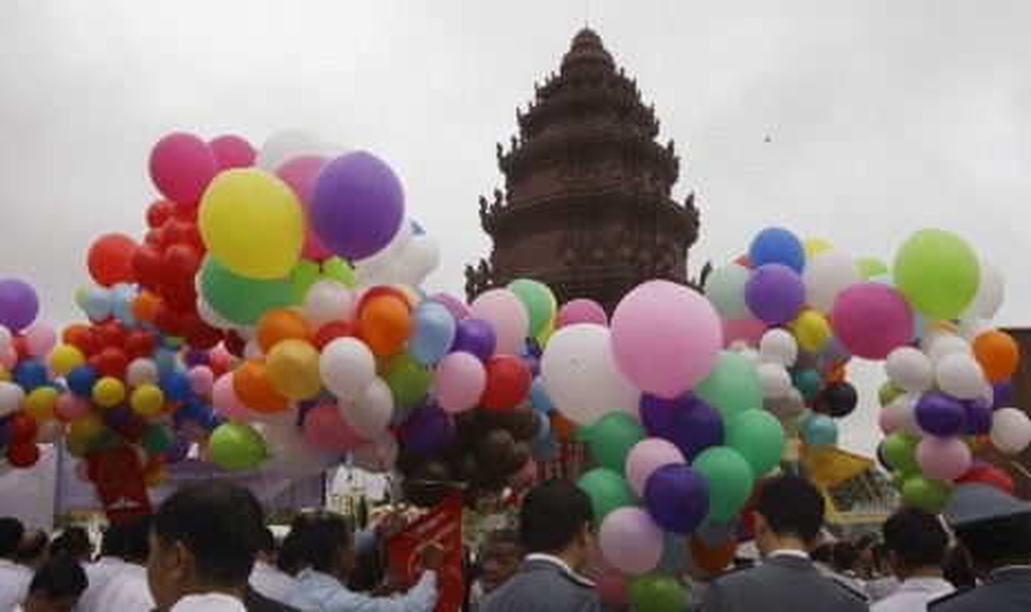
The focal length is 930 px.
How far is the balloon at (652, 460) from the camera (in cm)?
429.3
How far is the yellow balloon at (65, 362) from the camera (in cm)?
794.7
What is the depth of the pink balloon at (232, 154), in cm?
635.5
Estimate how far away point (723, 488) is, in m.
4.273
